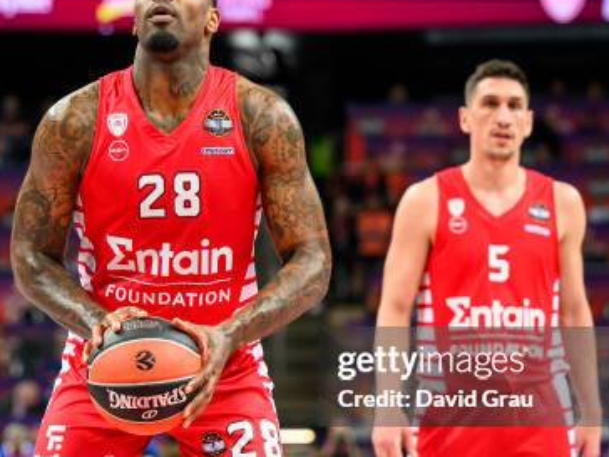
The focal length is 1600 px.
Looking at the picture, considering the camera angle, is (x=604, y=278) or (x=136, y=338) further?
(x=604, y=278)

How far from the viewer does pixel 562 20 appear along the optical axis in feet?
65.7

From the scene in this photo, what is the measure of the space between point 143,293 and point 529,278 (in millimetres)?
1708

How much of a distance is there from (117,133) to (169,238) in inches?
15.3

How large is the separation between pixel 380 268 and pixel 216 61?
251 inches

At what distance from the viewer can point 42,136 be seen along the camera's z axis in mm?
5198

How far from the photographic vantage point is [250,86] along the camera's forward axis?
538 centimetres

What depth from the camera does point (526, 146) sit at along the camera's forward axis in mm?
20377

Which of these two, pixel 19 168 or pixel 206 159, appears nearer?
pixel 206 159

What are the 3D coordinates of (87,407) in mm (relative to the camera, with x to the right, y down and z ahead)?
(-700, 578, 5125)

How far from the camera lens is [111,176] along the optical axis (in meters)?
5.17

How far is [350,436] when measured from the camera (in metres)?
13.9

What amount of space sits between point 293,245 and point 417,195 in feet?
3.92

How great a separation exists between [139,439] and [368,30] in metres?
17.2

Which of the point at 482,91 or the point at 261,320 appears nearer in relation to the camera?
the point at 261,320

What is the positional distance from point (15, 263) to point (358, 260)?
1355 centimetres

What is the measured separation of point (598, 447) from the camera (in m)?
6.44

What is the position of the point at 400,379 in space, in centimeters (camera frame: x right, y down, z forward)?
(38, 59, 627)

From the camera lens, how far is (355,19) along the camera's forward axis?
815 inches

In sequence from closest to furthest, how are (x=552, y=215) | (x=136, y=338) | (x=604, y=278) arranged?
(x=136, y=338), (x=552, y=215), (x=604, y=278)

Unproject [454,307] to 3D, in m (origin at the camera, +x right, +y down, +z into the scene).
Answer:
(0.58, 0.31, 6.22)

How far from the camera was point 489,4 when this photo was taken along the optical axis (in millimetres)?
20313

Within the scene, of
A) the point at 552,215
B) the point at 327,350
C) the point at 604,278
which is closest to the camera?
the point at 552,215
